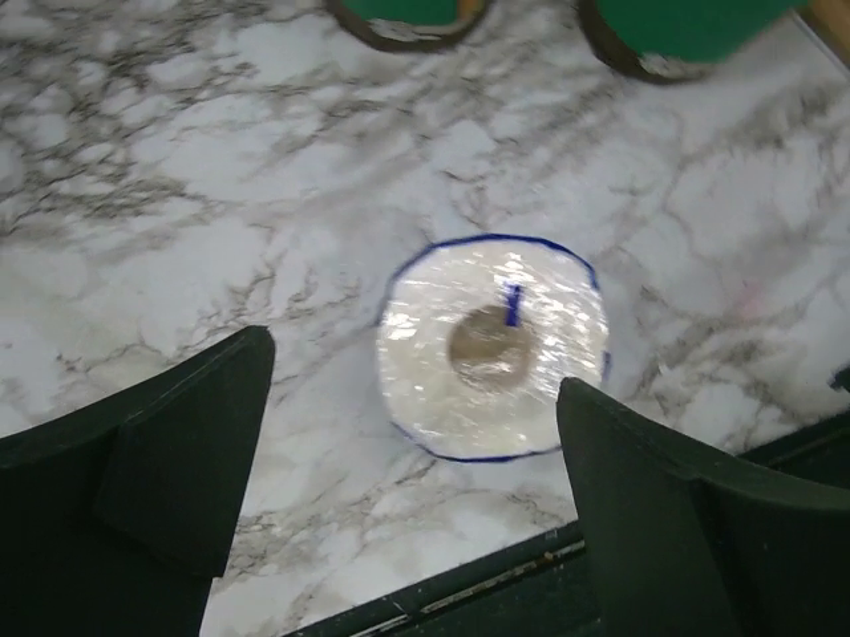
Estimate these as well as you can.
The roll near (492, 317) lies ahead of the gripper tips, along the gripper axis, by 6.7 cm.
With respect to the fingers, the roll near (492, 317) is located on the right.
